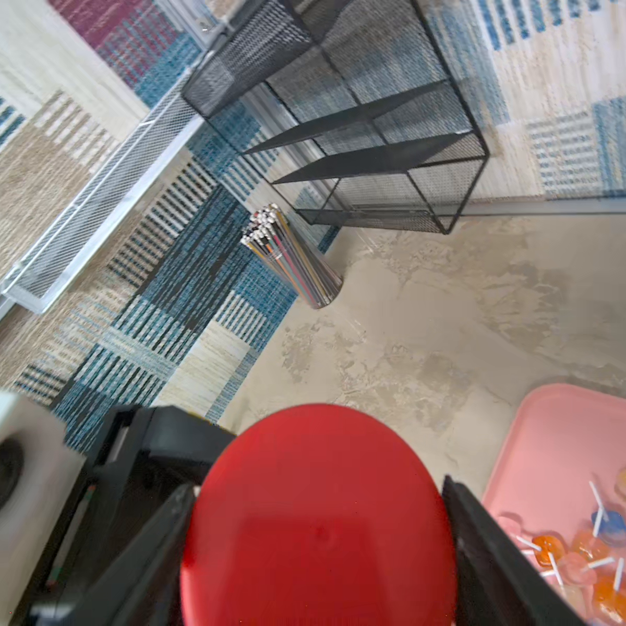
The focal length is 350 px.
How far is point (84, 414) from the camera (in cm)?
63.4
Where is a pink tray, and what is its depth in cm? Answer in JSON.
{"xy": [581, 433], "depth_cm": 31.3}
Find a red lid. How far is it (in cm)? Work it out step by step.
Location: (321, 531)
Opposite edges: (192, 515), (446, 515)
Span in pixels = 446 − 192 = 254 px
Physical span ≈ 5.9 cm
Depth = focal length × physical span / span in pixels = 350 × 5.9 / 254 = 8.1 cm
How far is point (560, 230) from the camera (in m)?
0.44
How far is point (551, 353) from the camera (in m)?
0.37
